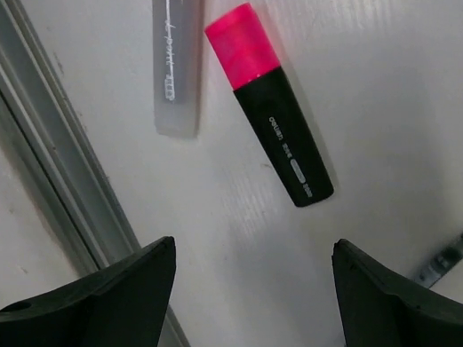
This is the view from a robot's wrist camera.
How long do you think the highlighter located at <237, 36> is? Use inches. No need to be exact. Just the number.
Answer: 4
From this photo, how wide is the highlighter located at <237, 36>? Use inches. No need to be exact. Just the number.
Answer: 1
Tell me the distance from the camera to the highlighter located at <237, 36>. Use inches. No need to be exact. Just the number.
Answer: 6
